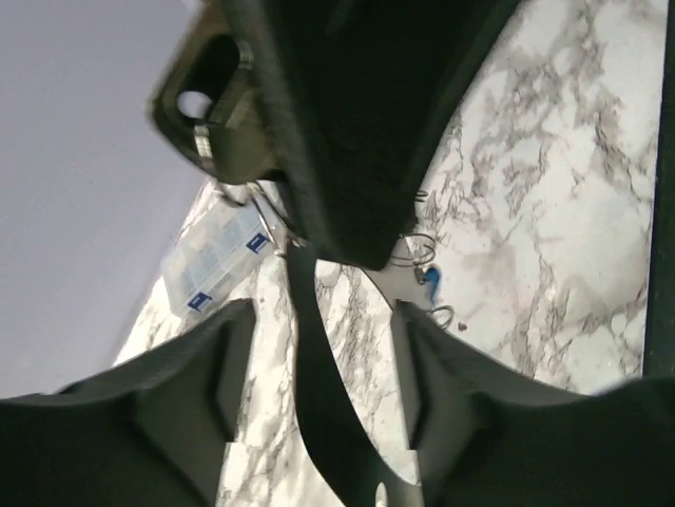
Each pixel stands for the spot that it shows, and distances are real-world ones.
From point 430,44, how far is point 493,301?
35.2cm

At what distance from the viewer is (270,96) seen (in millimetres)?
61

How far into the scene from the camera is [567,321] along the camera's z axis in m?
0.341

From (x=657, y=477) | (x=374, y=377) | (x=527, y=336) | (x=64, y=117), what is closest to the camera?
(x=657, y=477)

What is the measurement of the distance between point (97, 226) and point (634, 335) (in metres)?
0.725

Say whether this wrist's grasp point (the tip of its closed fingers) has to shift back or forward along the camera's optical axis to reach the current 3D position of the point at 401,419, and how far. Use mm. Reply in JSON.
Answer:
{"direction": "forward", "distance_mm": 229}

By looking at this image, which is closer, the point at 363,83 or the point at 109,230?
the point at 363,83

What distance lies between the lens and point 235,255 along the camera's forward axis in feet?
1.888

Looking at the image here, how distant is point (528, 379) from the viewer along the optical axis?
0.266 feet

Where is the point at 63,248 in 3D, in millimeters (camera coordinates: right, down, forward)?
(-428, -15, 632)

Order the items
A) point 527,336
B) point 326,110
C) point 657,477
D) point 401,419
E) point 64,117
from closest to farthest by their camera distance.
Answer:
point 657,477, point 326,110, point 527,336, point 401,419, point 64,117

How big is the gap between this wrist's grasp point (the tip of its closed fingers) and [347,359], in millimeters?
305

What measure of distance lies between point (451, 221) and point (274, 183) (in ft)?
1.311

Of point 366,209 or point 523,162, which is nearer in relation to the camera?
point 366,209

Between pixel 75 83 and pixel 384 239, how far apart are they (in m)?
0.746

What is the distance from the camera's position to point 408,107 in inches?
2.61

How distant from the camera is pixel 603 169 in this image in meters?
0.384

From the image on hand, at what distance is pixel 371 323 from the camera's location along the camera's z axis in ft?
1.460

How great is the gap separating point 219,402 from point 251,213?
513 mm

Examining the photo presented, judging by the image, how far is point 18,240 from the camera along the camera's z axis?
586 millimetres

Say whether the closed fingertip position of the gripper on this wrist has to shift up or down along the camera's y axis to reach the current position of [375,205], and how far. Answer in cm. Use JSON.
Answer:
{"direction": "up", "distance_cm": 2.8}

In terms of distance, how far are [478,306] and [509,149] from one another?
0.186 meters

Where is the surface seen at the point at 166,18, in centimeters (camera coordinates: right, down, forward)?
(-31.6, -43.3, 73.9)

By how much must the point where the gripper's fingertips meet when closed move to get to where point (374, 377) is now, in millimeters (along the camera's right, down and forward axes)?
(41, 100, 264)

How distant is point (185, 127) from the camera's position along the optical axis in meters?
0.063

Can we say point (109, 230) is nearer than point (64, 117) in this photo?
No

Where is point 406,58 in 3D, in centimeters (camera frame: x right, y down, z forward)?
(1.0, -3.1, 6.3)
